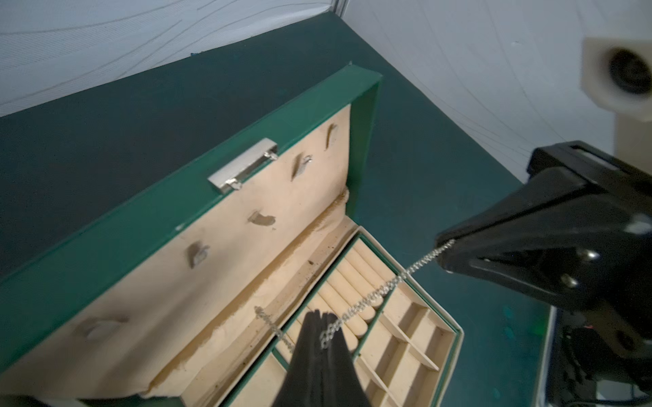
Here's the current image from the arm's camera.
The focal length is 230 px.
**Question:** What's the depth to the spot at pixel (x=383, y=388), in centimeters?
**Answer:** Its depth is about 21.7 cm.

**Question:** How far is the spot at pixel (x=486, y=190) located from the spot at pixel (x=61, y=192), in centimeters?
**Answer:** roughly 66.8 cm

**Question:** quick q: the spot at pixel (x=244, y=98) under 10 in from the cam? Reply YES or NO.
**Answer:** NO

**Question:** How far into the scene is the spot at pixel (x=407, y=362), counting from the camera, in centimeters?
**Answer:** I'd estimate 24.6 cm.

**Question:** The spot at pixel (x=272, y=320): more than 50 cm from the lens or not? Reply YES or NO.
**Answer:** NO

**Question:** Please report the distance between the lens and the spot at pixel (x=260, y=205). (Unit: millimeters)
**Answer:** Approximately 148 mm.

